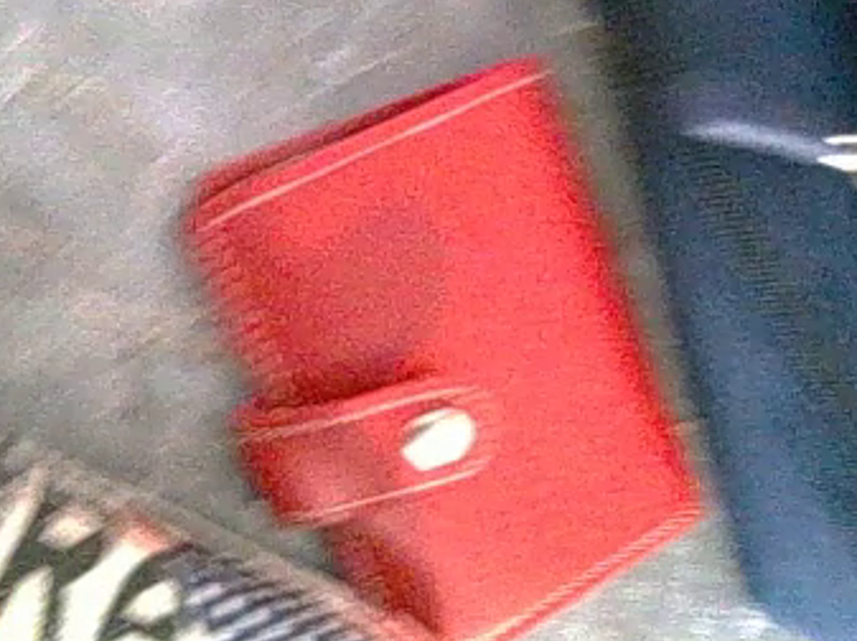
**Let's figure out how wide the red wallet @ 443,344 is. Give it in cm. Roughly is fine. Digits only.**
8

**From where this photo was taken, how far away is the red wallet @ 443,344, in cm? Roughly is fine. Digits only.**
19

